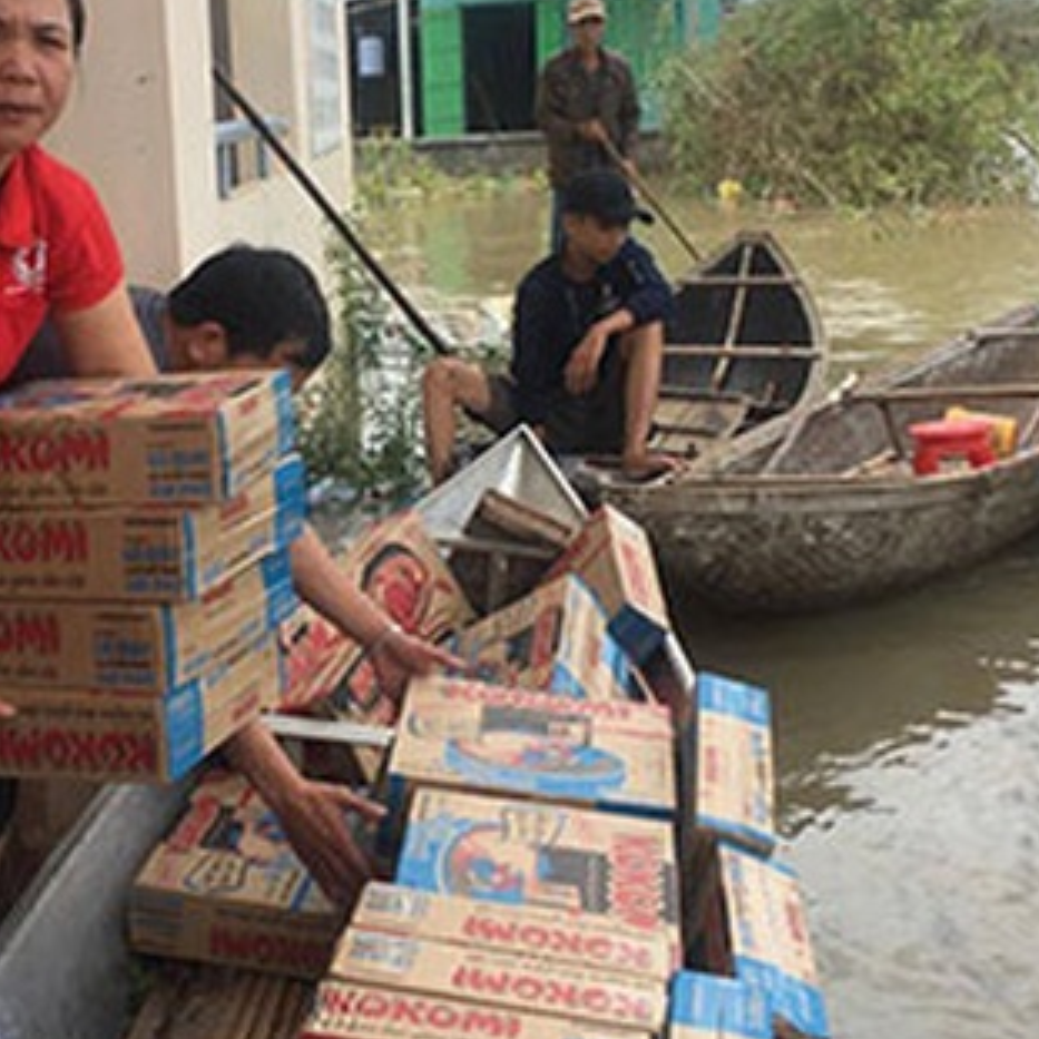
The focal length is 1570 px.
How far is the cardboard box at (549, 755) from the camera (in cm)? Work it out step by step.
Endpoints: (394, 727), (675, 760)
True size ~ 37.7 cm
Size in the image = sqrt((675 - 394)**2 + (760 - 727)**2) = 283 px
Distance = focal length * true size / size in the image = 1570 * 37.7 / 283 = 209.1 cm
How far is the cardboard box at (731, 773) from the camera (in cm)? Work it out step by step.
Endpoints: (723, 676), (733, 844)
True size ~ 22.7 cm
Size in the image = sqrt((733 - 723)**2 + (844 - 676)**2) = 168 px
Distance = focal length * true size / size in the image = 1570 * 22.7 / 168 = 212.1 cm
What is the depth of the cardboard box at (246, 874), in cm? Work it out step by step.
Endpoints: (125, 916), (341, 915)
True size ~ 29.9 cm
Size in the image = sqrt((341 - 125)**2 + (916 - 915)**2) = 216 px
Distance = focal length * true size / size in the image = 1570 * 29.9 / 216 = 217.3 cm
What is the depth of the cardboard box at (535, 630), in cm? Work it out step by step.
Endpoints: (455, 646), (618, 646)
True size ~ 26.1 cm
Size in the image = 618 - 455 = 163 px
Distance = focal length * true size / size in the image = 1570 * 26.1 / 163 = 251.4 cm
